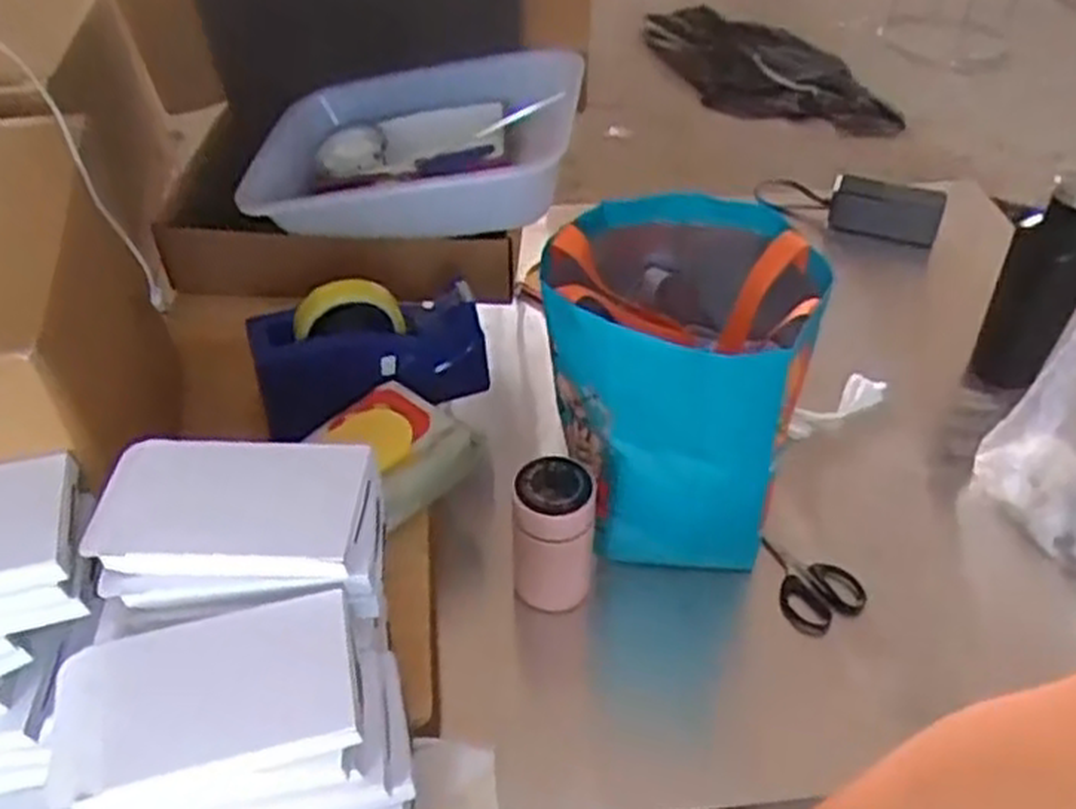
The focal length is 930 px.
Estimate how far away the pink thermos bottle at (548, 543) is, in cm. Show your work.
Opposite edges: (553, 455), (553, 613)
Actual size ≈ 12.4 cm
Apparent size = 613 - 455 = 158 px
Distance = focal length · actual size / apparent size = 930 · 12.4 / 158 = 73.0 cm
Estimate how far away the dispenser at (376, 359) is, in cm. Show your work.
Opposite edges: (258, 386), (485, 336)
Actual size ≈ 20.6 cm
Apparent size = √((485 - 258)² + (386 - 336)²) = 232 px
Distance = focal length · actual size / apparent size = 930 · 20.6 / 232 = 82.6 cm
